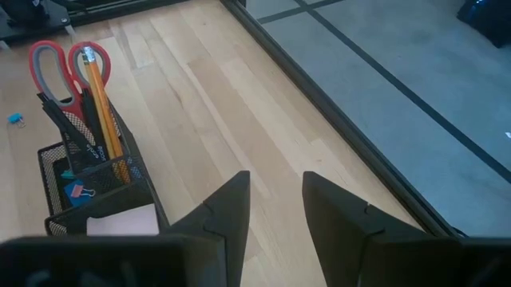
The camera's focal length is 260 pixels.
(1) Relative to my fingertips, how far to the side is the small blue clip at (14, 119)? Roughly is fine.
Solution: left 0.36 m
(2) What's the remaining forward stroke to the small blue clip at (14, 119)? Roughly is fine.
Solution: 0.26 m
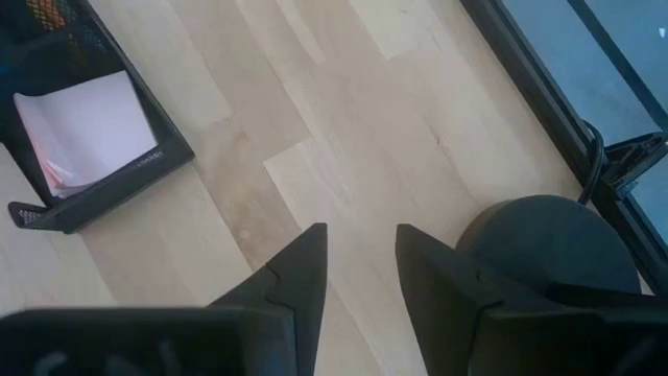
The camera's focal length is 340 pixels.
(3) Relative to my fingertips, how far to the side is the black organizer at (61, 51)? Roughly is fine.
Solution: left 0.20 m
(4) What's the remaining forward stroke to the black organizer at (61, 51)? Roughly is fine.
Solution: 0.16 m
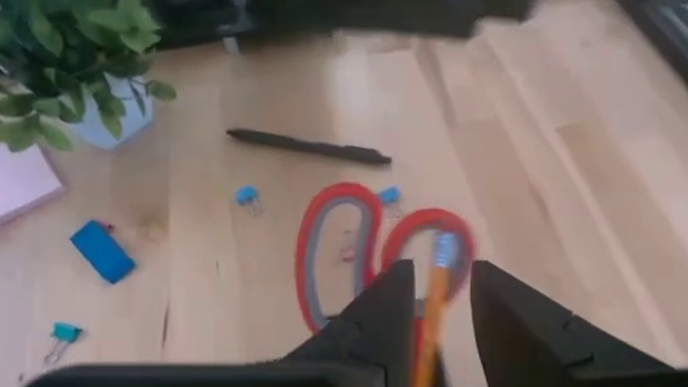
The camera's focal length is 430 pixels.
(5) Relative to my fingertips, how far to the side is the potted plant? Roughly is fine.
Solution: left 0.23 m
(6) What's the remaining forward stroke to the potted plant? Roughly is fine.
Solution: 0.20 m
